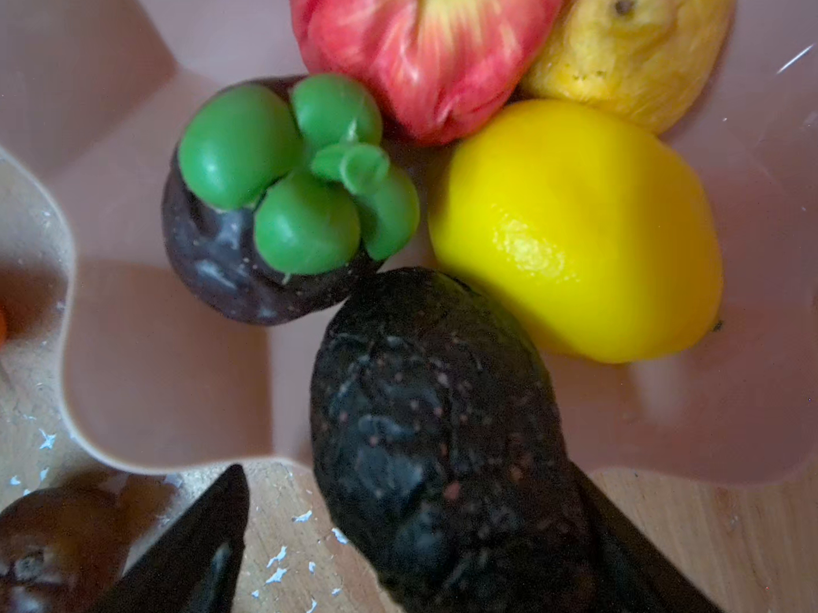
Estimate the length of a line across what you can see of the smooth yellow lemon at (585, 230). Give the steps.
Real size: about 7.8 cm
Opposite edges: (469, 137), (708, 329)
Size in the image = sqrt((708 - 469)^2 + (329 - 137)^2) = 307 px
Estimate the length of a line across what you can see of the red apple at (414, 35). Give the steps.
Real size: about 5.8 cm
Opposite edges: (295, 35), (547, 35)
Size in the image = 547 - 295 = 252 px
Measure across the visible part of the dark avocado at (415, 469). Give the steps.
Real size: about 4.7 cm
Opposite edges: (324, 496), (560, 427)
Size in the image = sqrt((560 - 324)^2 + (496 - 427)^2) = 246 px
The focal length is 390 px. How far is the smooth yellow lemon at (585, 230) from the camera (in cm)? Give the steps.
Distance from the camera = focal length * real size / size in the image = 390 * 7.8 / 307 = 9.9 cm
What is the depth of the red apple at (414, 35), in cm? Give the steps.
Distance from the camera = focal length * real size / size in the image = 390 * 5.8 / 252 = 9.0 cm
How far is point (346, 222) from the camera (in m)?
0.083
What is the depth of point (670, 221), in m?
0.094
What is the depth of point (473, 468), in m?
0.063
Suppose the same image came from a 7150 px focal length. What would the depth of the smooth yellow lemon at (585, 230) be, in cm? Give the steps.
Distance from the camera = focal length * real size / size in the image = 7150 * 7.8 / 307 = 181.7 cm
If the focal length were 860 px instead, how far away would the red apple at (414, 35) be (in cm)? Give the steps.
Distance from the camera = focal length * real size / size in the image = 860 * 5.8 / 252 = 19.8 cm
